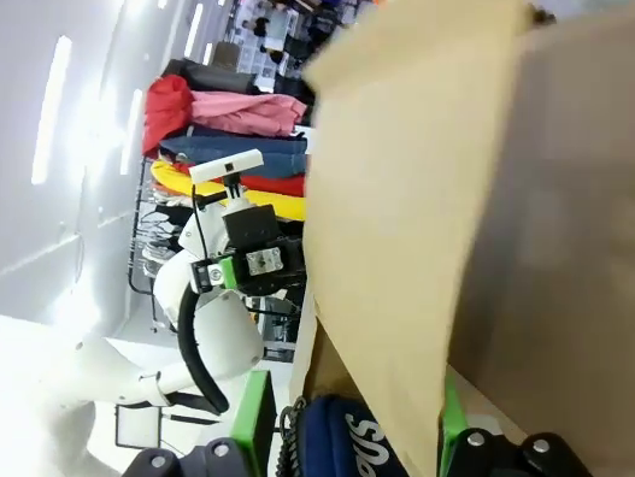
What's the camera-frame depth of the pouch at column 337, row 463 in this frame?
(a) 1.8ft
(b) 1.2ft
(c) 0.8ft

(c)

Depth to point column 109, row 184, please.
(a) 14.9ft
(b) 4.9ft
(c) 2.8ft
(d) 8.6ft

(a)

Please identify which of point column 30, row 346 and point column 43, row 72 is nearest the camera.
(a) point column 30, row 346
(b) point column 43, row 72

(a)

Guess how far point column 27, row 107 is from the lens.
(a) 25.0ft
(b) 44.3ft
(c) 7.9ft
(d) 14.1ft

(c)

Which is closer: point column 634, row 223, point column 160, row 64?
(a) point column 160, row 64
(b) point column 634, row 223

(b)

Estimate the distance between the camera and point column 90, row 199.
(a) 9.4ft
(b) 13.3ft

(b)

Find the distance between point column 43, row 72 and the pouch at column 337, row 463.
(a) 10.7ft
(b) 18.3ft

(a)

